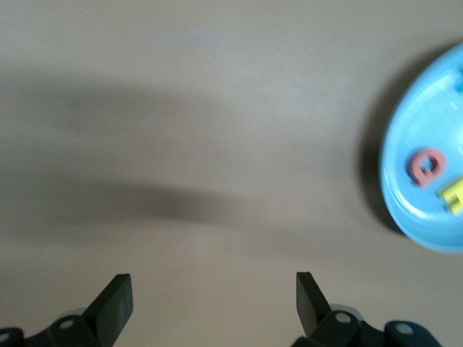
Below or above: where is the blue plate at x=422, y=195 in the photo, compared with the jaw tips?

The blue plate at x=422, y=195 appears above the jaw tips in the photo.

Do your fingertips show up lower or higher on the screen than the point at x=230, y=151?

The fingertips are lower in the shot.

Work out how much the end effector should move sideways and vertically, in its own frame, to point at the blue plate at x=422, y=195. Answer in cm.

To line the gripper up with the blue plate at x=422, y=195 in its own frame, it should move 20.1cm to the right and 2.5cm up.

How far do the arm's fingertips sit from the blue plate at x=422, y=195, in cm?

From the end effector fingertips to the blue plate at x=422, y=195 it is 23.3cm.

